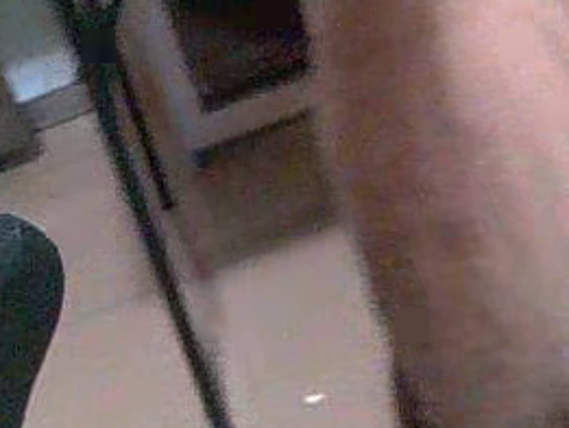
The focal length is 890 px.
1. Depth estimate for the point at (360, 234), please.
20.8 inches
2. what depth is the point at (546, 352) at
21.3 inches
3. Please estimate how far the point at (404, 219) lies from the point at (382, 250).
0.9 inches
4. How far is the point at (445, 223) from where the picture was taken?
20.2 inches
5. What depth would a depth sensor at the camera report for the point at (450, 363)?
20.8 inches
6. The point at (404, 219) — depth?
20.3 inches
